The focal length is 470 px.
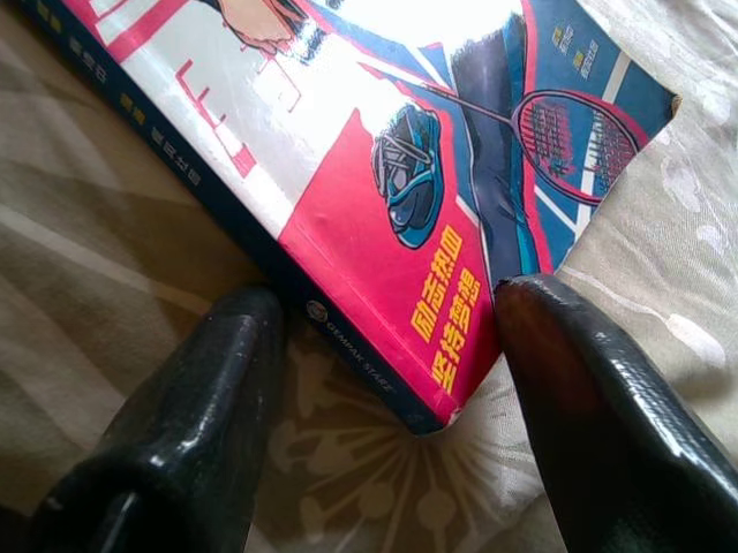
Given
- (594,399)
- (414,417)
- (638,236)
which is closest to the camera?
(594,399)

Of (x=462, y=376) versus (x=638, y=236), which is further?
(x=638, y=236)

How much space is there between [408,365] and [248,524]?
38 mm

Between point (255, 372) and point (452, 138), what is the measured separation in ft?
0.251

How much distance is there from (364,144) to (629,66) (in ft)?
0.364

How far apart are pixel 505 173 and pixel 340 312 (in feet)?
0.212

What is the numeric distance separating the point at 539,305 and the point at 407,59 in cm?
7.1

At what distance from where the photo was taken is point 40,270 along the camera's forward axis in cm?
8.2

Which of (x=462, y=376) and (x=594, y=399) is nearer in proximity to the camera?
(x=594, y=399)

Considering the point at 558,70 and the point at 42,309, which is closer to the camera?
the point at 42,309

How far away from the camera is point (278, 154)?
9.1 centimetres

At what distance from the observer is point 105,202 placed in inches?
3.46

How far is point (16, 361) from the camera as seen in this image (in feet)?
0.254

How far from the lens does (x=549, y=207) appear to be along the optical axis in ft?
0.411

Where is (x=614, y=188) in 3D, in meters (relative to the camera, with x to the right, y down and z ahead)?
(0.078, -0.026, 0.143)

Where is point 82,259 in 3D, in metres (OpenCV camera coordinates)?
(-0.053, -0.002, 0.085)

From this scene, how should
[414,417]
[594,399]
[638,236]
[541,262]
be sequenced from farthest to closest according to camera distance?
[638,236]
[541,262]
[414,417]
[594,399]

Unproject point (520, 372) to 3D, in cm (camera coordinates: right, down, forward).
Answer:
(3.2, 2.1, 9.6)

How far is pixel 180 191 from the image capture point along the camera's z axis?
9.1 centimetres

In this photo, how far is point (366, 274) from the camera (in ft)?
0.296

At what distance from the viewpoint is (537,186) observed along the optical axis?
4.95 inches

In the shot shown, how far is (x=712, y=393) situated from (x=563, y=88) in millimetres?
98

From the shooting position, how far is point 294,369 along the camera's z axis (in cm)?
9.6
